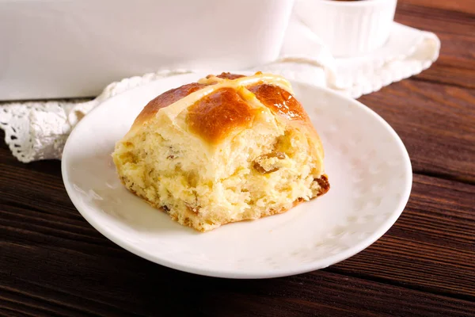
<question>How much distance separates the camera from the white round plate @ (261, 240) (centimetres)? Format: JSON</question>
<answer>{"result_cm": 38.3}</answer>
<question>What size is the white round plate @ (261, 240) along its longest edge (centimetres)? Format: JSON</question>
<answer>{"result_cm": 16.4}</answer>
